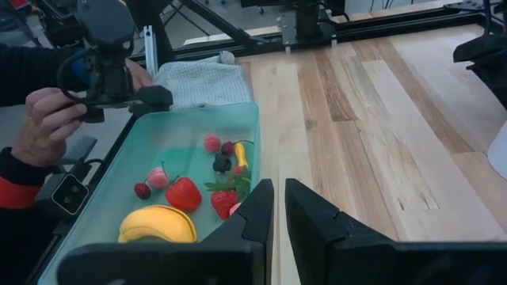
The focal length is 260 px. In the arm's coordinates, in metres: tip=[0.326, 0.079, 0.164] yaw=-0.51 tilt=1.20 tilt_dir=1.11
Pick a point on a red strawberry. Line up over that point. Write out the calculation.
Red strawberry: at (184, 197)
Where the gripper would land: below the image
Error right in the image ≈ -0.119 m
Error up in the image ≈ 0.123 m
Image right, in the arm's axes = (cos(yaw), sin(yaw)) = (cos(-0.51), sin(-0.51)) = (0.873, -0.488)
Image up, in the arm's axes = (-sin(yaw), cos(yaw)) = (0.488, 0.873)
Move = error right × image right + error up × image up = -0.119 × (0.873, -0.488) + 0.123 × (0.488, 0.873) = (-0.044, 0.165) m
Goal = tip + move = (0.326, 0.079) + (-0.044, 0.165) = (0.282, 0.244) m
Distance to move = √((-0.044)² + 0.165²) = 0.171 m
Lined up already (within 0.02 m)? 0.171 ≥ 0.02, so no
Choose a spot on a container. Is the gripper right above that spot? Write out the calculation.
Container: at (166, 134)
Where the gripper would land: below the image
Error right in the image ≈ -0.175 m
Error up in the image ≈ 0.251 m
Image right, in the arm's axes = (cos(yaw), sin(yaw)) = (cos(-0.51), sin(-0.51)) = (0.873, -0.488)
Image up, in the arm's axes = (-sin(yaw), cos(yaw)) = (0.488, 0.873)
Move = error right × image right + error up × image up = -0.175 × (0.873, -0.488) + 0.251 × (0.488, 0.873) = (-0.030, 0.305) m
Goal = tip + move = (0.326, 0.079) + (-0.030, 0.305) = (0.296, 0.384) m
Distance to move = √((-0.030)² + 0.305²) = 0.306 m
Lined up (within 0.02 m)? 0.306 ≥ 0.02, so no
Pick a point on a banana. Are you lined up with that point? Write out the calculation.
Banana: at (159, 221)
Where the gripper would land: below the image
Error right in the image ≈ -0.141 m
Error up in the image ≈ 0.090 m
Image right, in the arm's axes = (cos(yaw), sin(yaw)) = (cos(-0.51), sin(-0.51)) = (0.873, -0.488)
Image up, in the arm's axes = (-sin(yaw), cos(yaw)) = (0.488, 0.873)
Move = error right × image right + error up × image up = -0.141 × (0.873, -0.488) + 0.090 × (0.488, 0.873) = (-0.079, 0.147) m
Goal = tip + move = (0.326, 0.079) + (-0.079, 0.147) = (0.247, 0.226) m
Distance to move = √((-0.079)² + 0.147²) = 0.167 m
Lined up (within 0.02 m)? 0.167 ≥ 0.02, so no
